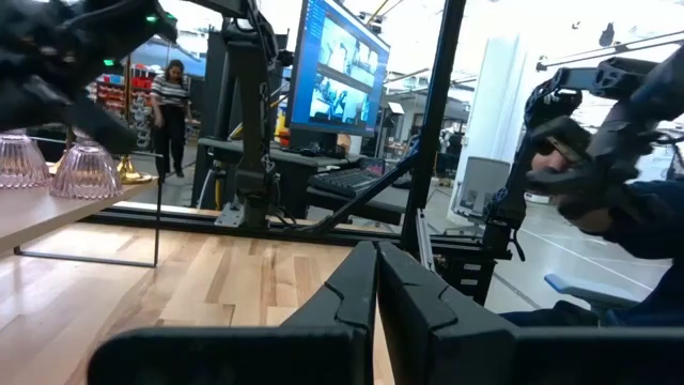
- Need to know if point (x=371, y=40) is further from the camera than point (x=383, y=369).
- yes
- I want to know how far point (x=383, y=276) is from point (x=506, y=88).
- 12.8 ft
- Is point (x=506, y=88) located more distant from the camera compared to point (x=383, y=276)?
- yes
